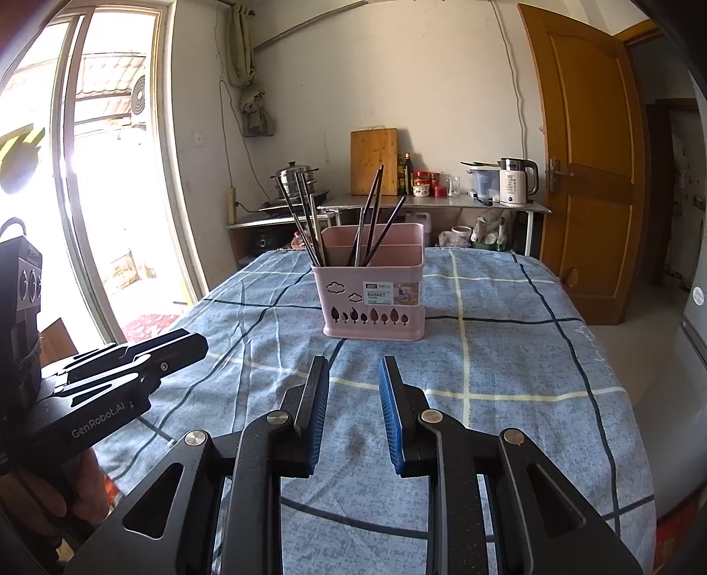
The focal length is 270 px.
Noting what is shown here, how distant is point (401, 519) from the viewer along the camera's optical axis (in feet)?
0.518

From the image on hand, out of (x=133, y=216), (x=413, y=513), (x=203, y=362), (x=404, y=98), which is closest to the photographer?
(x=413, y=513)

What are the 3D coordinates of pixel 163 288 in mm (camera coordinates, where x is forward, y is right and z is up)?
(2146, -1796, 86)

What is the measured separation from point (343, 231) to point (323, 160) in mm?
1531

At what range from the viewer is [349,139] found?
5.164ft

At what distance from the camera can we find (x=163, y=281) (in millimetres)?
2052

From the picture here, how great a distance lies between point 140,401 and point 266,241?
170.4 centimetres

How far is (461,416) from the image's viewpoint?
0.786 feet

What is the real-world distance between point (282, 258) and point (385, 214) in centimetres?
106.8

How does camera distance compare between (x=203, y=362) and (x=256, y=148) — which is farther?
(x=256, y=148)

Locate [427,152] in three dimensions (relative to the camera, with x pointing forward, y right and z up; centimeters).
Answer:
(147.6, 47.5, 90.0)

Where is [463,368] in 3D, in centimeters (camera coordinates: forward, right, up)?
(29.8, 13.3, -8.5)

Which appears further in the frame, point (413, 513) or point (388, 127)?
point (388, 127)

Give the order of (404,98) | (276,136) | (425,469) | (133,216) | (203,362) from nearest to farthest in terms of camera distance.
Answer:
(425,469) < (203,362) < (404,98) < (276,136) < (133,216)

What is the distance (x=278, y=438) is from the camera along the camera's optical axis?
0.072 metres

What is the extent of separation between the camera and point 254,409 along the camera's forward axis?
27.8 cm

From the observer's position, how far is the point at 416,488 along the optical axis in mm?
181

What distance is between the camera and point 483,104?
1.207 meters

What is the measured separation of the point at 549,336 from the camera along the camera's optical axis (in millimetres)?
313

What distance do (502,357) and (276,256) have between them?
2.109ft

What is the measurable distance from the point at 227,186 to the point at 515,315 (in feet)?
5.581

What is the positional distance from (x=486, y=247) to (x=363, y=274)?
1.384m

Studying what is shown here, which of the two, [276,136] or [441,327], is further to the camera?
[276,136]
